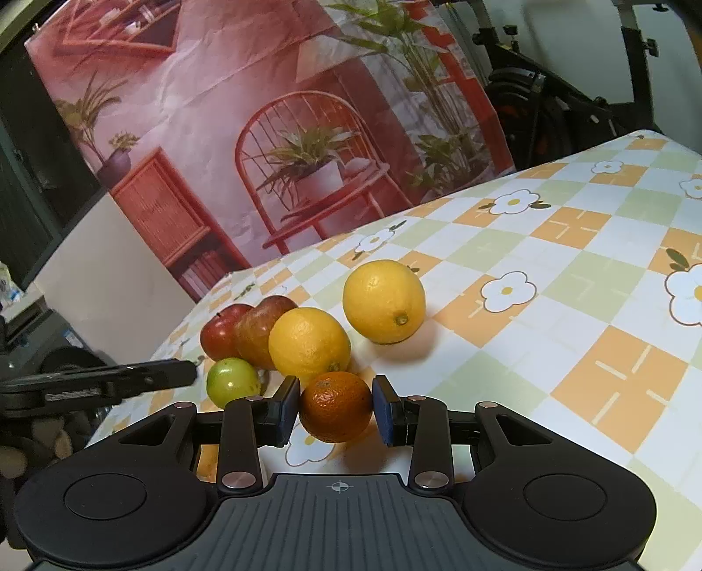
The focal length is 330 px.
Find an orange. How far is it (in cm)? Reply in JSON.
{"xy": [337, 401], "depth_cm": 13.4}
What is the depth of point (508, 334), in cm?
17.5
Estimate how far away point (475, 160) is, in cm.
101.6
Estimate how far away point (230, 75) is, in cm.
73.4
